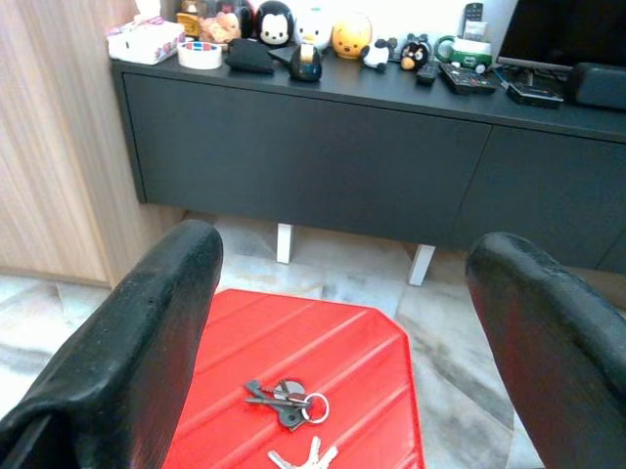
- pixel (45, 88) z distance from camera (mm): 679
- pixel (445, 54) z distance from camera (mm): 1085
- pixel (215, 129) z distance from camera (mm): 881
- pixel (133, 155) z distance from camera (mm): 937
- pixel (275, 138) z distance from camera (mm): 881
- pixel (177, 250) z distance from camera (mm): 84
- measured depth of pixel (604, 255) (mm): 968
